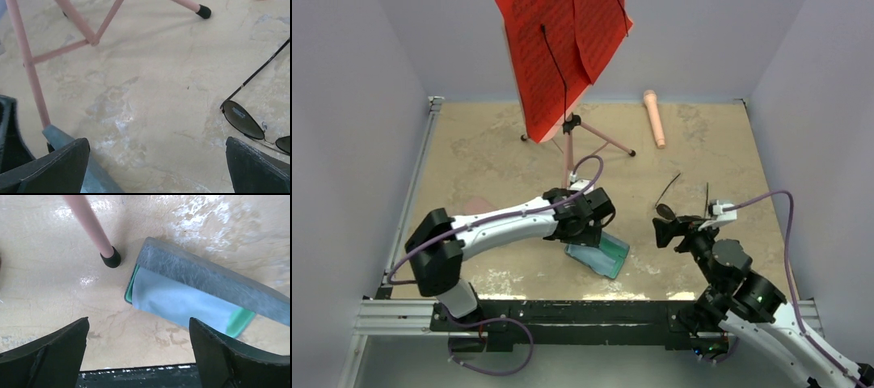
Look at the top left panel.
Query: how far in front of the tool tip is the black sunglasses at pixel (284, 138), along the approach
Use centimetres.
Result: 9.6 centimetres
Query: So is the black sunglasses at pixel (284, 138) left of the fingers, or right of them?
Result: right
